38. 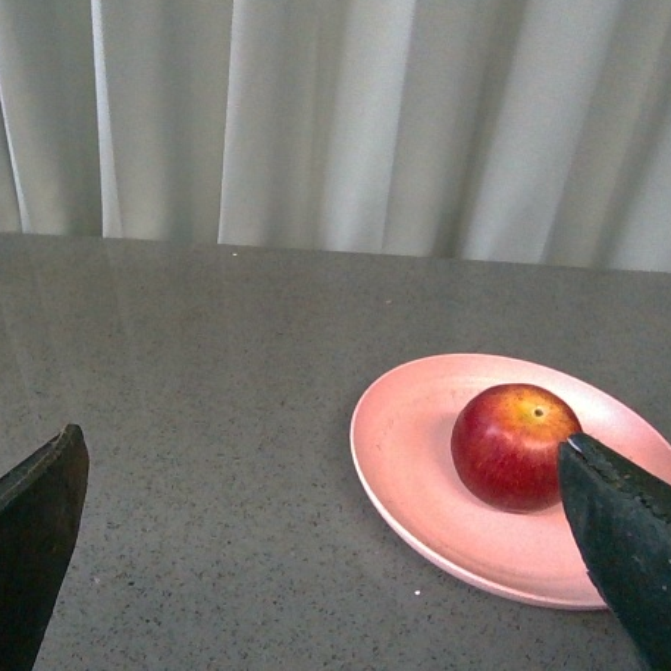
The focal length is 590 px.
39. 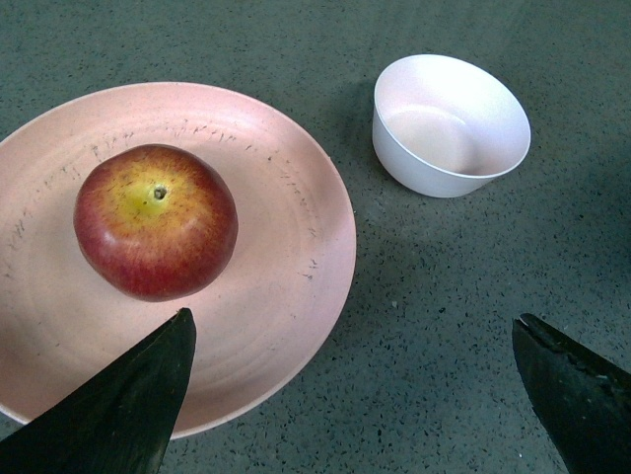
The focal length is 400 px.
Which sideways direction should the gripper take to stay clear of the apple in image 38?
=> left
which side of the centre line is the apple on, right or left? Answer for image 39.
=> left
